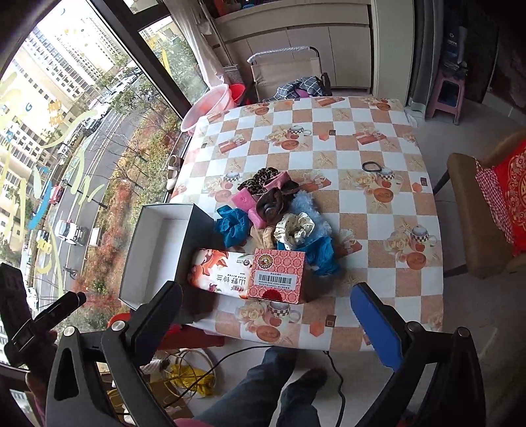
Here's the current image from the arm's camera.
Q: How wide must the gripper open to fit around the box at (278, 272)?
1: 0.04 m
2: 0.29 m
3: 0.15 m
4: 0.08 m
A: 4: 0.08 m
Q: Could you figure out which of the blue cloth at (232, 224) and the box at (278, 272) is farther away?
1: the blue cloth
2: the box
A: 1: the blue cloth
